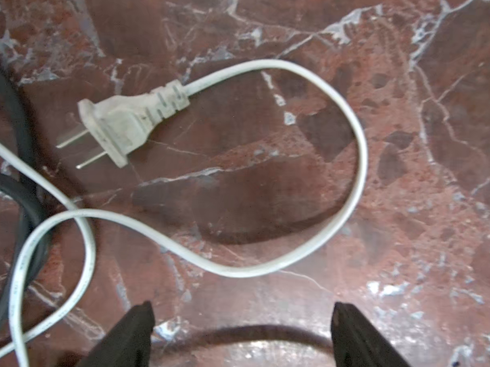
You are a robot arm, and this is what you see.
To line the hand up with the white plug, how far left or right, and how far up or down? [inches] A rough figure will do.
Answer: Left: 2 inches; up: 2 inches.
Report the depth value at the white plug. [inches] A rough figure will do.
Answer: Approximately 5 inches.
